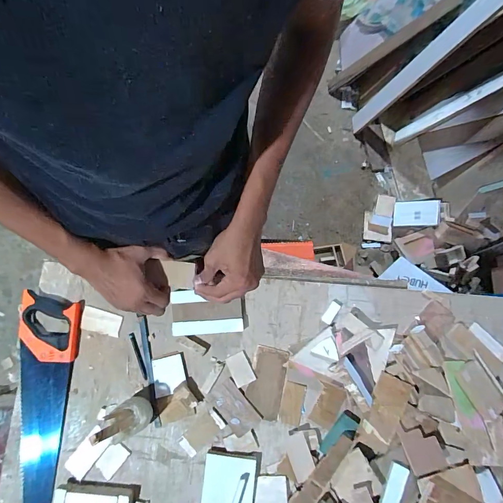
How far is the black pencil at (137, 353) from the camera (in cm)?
68.3
